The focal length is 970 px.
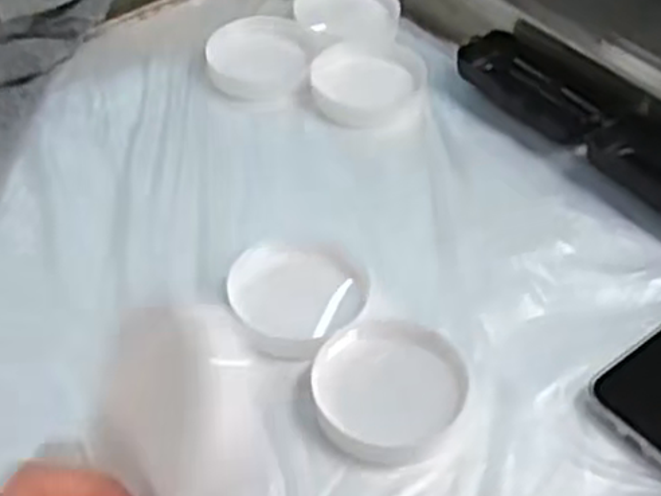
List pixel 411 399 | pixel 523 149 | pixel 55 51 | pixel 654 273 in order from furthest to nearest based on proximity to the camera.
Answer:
pixel 55 51, pixel 523 149, pixel 654 273, pixel 411 399

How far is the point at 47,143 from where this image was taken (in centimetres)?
63.2

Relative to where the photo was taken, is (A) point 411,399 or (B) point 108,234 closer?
(A) point 411,399

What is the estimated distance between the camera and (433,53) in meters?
0.696

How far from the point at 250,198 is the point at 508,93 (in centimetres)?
19.5

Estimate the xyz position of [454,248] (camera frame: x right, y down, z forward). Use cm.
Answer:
(7.2, 0.0, 56.3)

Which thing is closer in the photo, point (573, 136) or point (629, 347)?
point (629, 347)

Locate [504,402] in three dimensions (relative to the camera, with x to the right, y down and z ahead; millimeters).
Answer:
(88, 78, 491)

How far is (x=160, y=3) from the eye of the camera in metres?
0.768

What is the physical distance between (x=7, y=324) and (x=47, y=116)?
17.9 centimetres

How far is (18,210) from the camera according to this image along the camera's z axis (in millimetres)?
589

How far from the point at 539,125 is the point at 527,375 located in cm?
20.3

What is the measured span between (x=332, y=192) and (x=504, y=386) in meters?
0.171

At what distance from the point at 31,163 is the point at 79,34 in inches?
5.08

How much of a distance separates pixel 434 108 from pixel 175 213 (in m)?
0.191

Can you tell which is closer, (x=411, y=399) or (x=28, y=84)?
(x=411, y=399)

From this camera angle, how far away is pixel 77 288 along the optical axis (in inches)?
21.62

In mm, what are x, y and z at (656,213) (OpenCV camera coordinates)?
(195, -21, 584)

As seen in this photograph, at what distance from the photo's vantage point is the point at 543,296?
1.760 feet

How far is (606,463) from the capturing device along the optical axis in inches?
18.09

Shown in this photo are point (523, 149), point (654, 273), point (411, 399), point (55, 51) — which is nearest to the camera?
point (411, 399)

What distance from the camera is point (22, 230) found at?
0.578 metres

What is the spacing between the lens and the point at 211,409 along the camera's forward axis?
1.571ft
